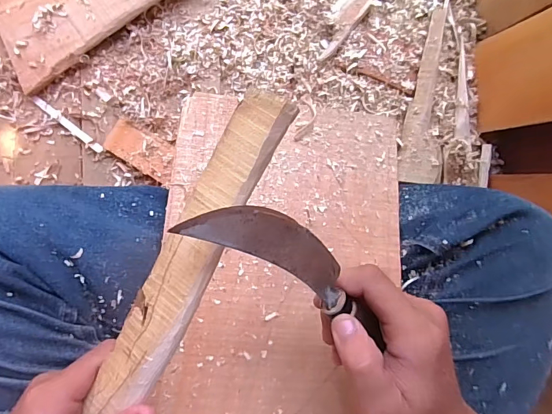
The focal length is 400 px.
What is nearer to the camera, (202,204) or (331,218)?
(202,204)

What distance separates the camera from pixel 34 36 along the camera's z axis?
44.1 cm

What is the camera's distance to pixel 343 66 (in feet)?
1.646

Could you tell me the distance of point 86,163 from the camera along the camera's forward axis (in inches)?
18.99

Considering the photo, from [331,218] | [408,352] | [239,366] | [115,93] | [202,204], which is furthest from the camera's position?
[115,93]

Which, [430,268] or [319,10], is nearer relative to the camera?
[430,268]

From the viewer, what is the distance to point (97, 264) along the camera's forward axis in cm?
28.6

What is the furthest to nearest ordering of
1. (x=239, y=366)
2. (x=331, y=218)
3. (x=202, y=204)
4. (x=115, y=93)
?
1. (x=115, y=93)
2. (x=331, y=218)
3. (x=239, y=366)
4. (x=202, y=204)

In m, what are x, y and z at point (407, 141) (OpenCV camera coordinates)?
(0.165, -0.084, 0.506)

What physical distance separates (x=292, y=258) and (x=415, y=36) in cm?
42.7

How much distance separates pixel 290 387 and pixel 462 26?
0.474 metres

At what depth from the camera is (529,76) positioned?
428 mm

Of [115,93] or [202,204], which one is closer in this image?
[202,204]

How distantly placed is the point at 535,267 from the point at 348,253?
14.9 cm

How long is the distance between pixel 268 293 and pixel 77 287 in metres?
0.141

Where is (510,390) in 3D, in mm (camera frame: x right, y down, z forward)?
(190, 147, 355)

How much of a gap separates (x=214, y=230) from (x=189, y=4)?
0.421m

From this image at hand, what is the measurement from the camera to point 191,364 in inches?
11.78

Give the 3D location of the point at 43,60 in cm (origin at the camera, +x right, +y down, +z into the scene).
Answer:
(-28.2, -17.7, 44.8)

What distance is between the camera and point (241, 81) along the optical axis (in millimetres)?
496

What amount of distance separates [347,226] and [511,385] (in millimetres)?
183

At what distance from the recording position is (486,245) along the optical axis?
348 millimetres

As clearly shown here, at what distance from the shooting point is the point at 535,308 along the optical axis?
0.344 meters
